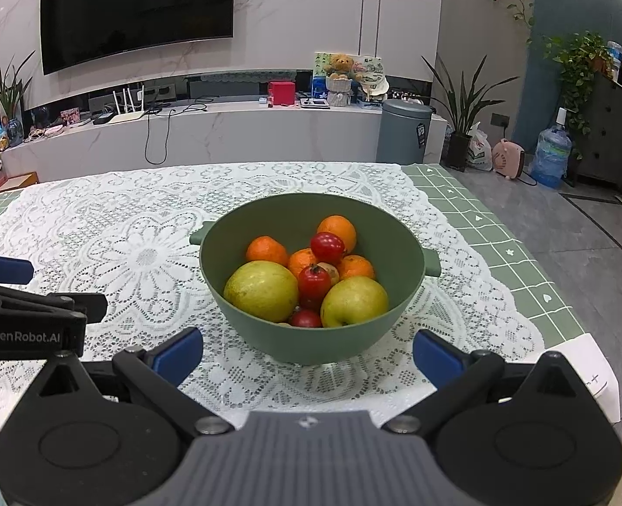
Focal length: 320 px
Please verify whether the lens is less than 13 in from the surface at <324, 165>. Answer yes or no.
no
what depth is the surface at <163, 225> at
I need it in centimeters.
roughly 44.8 cm
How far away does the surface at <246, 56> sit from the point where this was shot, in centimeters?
roughly 155.3 cm
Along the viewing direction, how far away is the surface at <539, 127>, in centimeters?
roughly 194.1 cm
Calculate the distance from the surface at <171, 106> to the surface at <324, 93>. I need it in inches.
roughly 34.6 in
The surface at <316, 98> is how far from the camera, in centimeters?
roughly 172.1 cm
